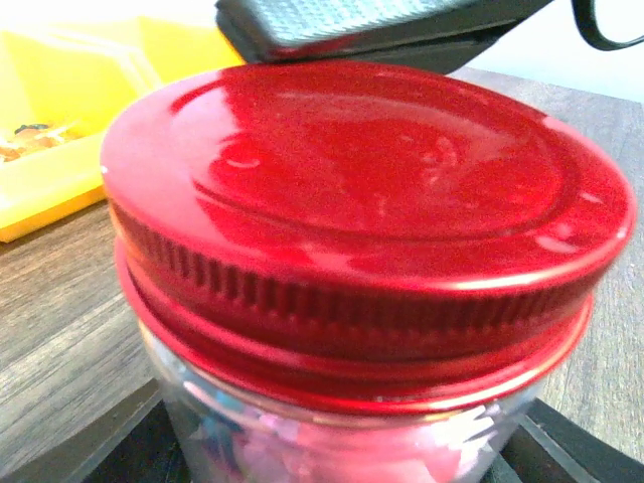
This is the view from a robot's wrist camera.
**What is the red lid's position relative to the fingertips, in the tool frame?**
right: 0.2 cm, then up: 5.4 cm, then back: 3.2 cm

